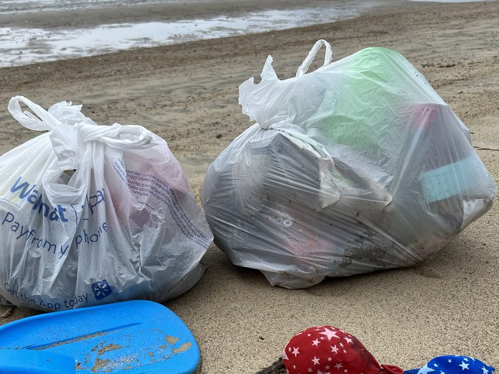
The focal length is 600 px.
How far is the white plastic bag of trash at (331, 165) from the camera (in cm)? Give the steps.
Opposite edges: (202, 185), (497, 187)
True size ≈ 31.9 cm
Apparent size = √((497 − 202)² + (187 − 185)²) = 295 px
Distance = focal length × true size / apparent size = 600 × 31.9 / 295 = 64.9 cm
